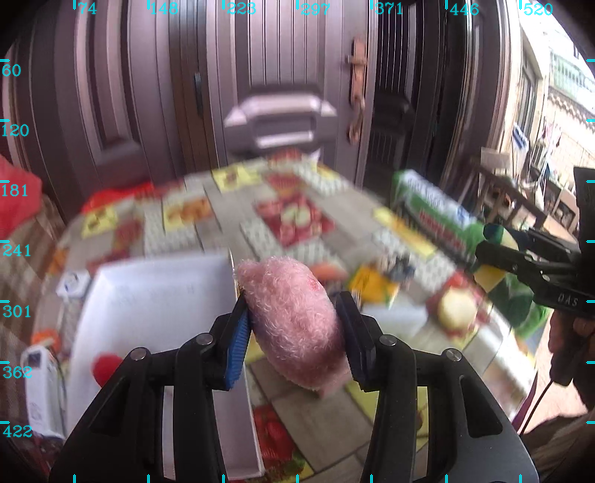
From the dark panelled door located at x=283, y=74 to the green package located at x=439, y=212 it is 75.6cm.
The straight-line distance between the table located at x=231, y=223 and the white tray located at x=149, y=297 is 22.6cm.
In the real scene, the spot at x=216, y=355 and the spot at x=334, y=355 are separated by 4.8cm, point to point.
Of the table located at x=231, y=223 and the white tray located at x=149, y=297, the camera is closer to the white tray.
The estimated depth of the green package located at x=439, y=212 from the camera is 56.6cm.
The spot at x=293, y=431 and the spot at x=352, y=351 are 19.8cm apart.
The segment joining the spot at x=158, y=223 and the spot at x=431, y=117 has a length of 180.1cm.
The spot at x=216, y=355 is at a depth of 7.0cm.
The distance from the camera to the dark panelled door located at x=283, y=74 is 72.6cm.
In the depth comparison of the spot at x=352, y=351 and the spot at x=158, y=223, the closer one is the spot at x=352, y=351.
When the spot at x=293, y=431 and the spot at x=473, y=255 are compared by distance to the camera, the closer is the spot at x=293, y=431.
